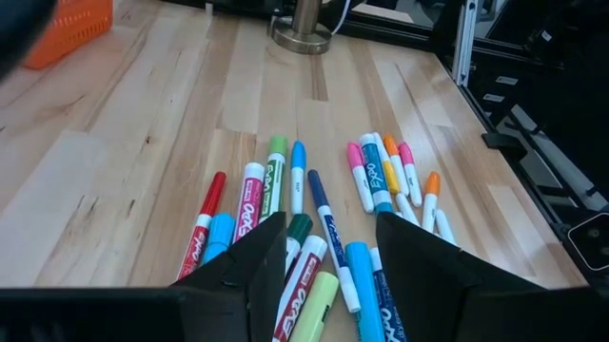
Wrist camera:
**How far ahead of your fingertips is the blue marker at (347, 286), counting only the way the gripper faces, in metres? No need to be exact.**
0.08 metres forward.

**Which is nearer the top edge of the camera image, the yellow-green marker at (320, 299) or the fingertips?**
The fingertips are nearer the top of the camera image than the yellow-green marker at (320, 299).

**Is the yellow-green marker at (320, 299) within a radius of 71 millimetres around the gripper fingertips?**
No

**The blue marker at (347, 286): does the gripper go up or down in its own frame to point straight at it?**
Go down.

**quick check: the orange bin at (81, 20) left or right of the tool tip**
Left, no doubt.

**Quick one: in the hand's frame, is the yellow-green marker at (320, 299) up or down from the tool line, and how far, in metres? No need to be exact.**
It's 0.10 metres down.

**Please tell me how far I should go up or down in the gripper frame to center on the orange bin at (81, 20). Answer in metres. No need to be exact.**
It's 0.10 metres up.

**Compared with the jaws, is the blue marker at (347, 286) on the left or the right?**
Right, as far as I can tell.

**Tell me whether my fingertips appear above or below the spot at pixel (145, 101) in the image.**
The fingertips appear below the spot at pixel (145, 101) in the image.

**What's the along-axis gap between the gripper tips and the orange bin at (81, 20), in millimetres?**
Looks like 298 millimetres.

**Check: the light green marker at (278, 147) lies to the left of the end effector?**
Yes

